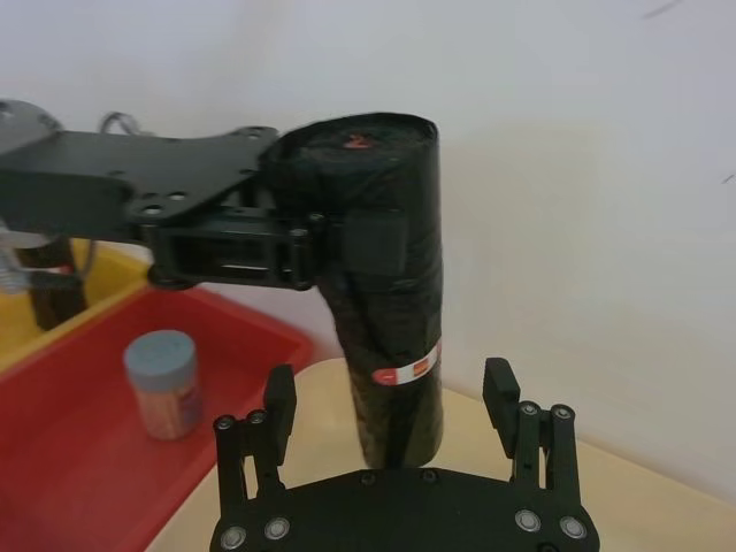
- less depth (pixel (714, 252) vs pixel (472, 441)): pixel (714, 252)
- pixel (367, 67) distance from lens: 27.2 cm
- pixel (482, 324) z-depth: 31.7 cm
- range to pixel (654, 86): 21.7 cm
